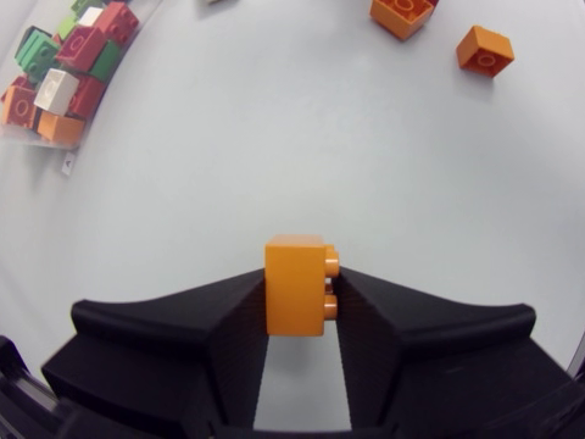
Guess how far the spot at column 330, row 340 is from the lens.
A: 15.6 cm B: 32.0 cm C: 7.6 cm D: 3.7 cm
A
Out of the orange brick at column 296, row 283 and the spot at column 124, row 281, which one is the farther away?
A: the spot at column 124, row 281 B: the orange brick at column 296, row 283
A
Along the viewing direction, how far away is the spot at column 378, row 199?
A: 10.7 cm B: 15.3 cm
B
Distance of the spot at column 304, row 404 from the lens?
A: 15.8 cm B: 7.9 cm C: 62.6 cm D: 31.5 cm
A
